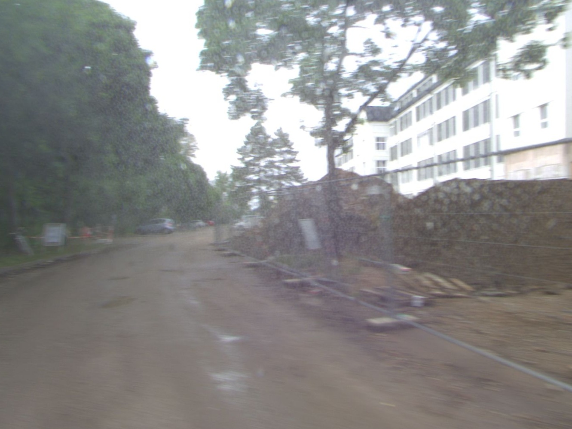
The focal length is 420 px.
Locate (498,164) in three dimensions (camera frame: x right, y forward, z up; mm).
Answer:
(20734, 39675, 4655)

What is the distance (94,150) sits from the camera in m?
18.8

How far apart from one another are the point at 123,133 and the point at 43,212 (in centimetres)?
977

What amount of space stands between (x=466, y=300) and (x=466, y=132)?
43536mm

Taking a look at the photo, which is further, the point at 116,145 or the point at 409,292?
the point at 116,145

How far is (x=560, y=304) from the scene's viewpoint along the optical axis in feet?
20.8

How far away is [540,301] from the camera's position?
21.7ft

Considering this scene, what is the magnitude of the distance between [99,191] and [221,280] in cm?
2915

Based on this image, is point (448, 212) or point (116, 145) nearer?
point (448, 212)

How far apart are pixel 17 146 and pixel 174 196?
4442cm

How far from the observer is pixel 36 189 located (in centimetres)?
2674

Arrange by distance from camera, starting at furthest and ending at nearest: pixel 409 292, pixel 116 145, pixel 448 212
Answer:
1. pixel 116 145
2. pixel 448 212
3. pixel 409 292

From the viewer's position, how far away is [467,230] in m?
10.5

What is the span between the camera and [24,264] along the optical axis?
1316cm

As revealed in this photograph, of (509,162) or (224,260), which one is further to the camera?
(509,162)

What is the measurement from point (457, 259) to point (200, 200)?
245ft

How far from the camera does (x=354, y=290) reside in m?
7.84

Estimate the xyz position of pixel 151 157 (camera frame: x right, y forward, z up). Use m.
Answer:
(-7.16, 23.35, 2.92)

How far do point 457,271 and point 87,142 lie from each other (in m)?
16.1

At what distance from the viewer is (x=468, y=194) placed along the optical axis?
1178 cm

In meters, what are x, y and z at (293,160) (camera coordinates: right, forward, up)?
(1.40, 70.41, 8.54)

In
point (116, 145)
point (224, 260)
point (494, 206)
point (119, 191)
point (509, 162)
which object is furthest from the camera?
point (119, 191)

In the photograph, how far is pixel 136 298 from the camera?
792cm
